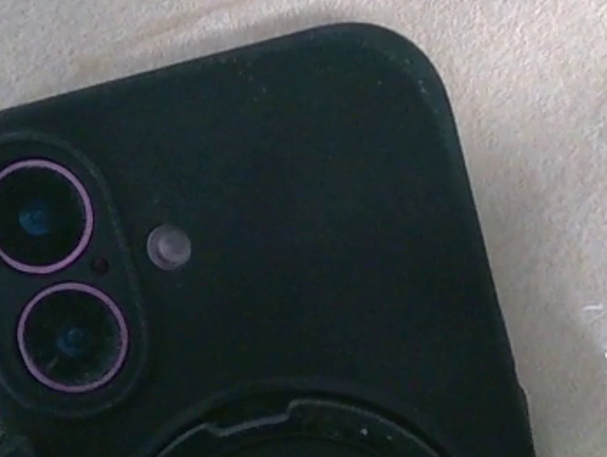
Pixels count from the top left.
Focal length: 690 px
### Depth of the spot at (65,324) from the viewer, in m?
roughly 0.097 m

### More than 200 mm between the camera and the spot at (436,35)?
no

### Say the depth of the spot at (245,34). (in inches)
roughly 4.1 in

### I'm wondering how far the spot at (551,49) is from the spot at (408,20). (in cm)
roughly 2.3 cm

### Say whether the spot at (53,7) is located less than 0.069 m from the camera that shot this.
no

